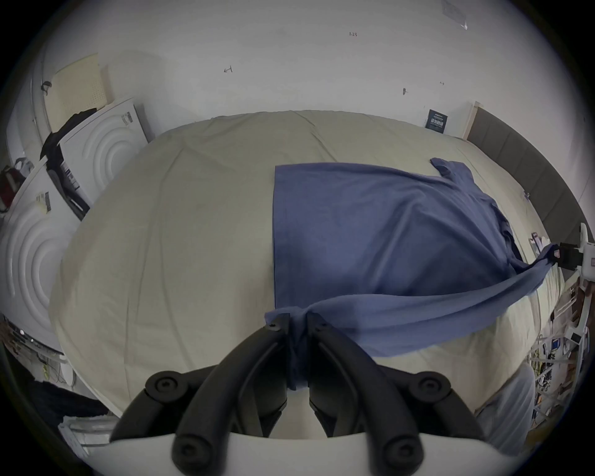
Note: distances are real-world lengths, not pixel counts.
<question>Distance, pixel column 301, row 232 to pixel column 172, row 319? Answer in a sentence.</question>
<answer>The straight-line distance between pixel column 301, row 232 and pixel column 172, row 319 is 220 millimeters.</answer>
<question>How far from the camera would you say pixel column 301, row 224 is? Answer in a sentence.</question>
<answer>From where the picture was taken, pixel column 301, row 224 is about 264 millimeters away.</answer>
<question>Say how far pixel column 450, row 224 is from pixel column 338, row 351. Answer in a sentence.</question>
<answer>Taking depth into account, pixel column 450, row 224 and pixel column 338, row 351 are 340 millimeters apart.</answer>
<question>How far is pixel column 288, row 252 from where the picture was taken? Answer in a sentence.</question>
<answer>The distance between the lens and pixel column 288, row 252 is 236 millimeters.</answer>
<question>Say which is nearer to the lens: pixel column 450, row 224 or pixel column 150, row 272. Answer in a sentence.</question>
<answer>Of the two, pixel column 450, row 224 and pixel column 150, row 272, the one nearest the camera is pixel column 150, row 272.</answer>
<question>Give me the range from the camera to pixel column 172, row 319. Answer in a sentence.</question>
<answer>In camera coordinates, pixel column 172, row 319 has a depth of 178 millimeters.</answer>
